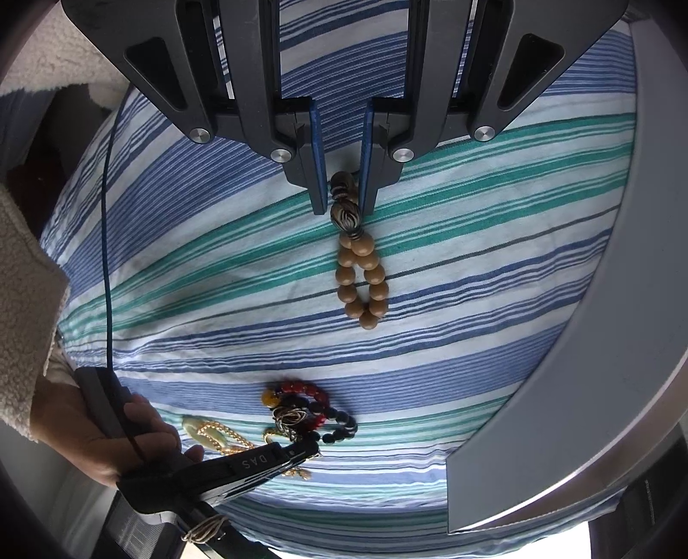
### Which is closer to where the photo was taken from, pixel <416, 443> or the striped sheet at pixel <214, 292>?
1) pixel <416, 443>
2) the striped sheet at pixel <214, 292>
2)

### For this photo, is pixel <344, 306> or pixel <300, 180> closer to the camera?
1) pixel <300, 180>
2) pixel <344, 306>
1)

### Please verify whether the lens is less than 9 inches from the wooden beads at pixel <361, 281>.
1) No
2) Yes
2)

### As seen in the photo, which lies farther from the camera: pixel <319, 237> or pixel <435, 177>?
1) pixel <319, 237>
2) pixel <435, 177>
1)

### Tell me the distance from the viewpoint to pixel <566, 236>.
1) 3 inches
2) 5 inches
2)

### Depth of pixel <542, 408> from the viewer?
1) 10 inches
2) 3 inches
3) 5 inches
3)

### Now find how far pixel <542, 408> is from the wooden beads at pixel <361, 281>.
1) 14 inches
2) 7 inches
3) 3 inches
2)

